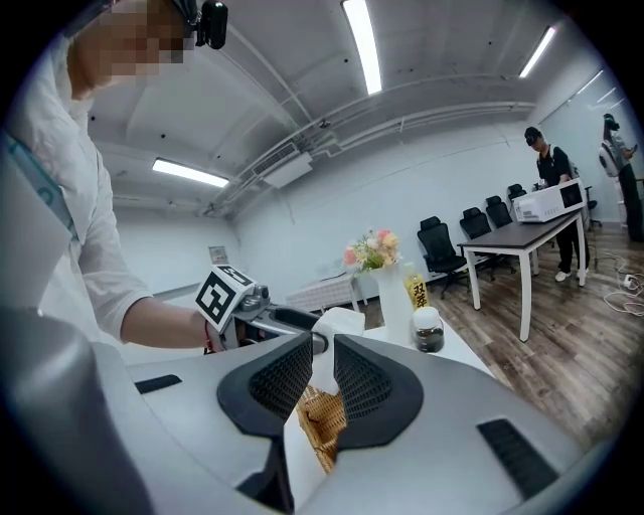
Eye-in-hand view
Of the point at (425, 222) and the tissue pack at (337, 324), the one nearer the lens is the tissue pack at (337, 324).
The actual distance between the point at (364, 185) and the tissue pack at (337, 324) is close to 2.8 m.
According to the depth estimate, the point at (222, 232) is 3.3 m from the camera.
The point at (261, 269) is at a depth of 3.5 m.
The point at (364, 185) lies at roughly 2.5 m from the camera.
